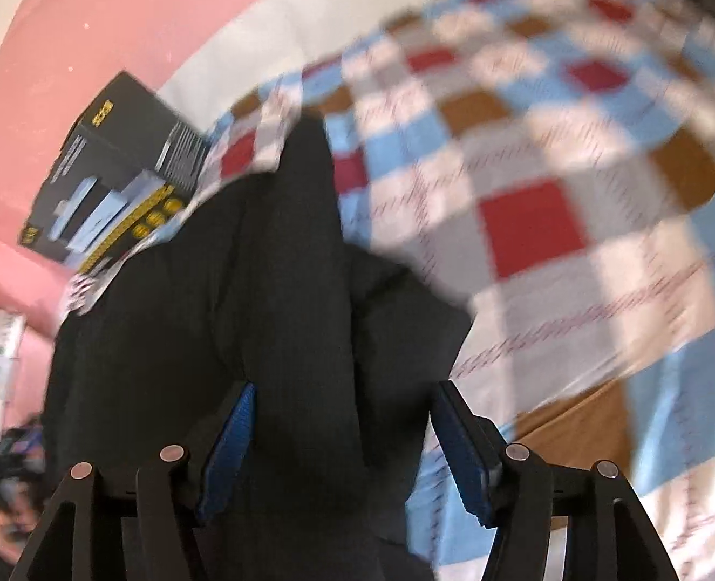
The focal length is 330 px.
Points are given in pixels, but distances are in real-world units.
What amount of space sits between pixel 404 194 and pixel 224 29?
494 millimetres

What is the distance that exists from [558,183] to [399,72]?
0.229m

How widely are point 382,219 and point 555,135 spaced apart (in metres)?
0.153

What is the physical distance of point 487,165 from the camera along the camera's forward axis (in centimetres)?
21.8

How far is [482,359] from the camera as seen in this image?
0.171 m

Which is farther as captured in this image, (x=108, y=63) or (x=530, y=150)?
(x=108, y=63)

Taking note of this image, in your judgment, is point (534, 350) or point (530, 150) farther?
point (530, 150)

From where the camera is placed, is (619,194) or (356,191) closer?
(619,194)

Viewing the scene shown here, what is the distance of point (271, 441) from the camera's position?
11.1 centimetres

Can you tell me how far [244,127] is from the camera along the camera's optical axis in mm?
414

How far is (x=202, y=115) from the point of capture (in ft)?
1.739

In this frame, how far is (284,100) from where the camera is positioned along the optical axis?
0.389 metres

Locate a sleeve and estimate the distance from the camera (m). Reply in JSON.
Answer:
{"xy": [304, 318], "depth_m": 0.132}

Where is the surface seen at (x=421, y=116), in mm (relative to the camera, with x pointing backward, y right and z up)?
(-270, 59, 159)

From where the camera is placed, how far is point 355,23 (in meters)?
0.394

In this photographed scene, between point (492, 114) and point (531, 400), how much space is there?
0.724 feet

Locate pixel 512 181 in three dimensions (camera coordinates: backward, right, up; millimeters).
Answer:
(-204, 108, 76)

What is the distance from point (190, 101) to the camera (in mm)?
516
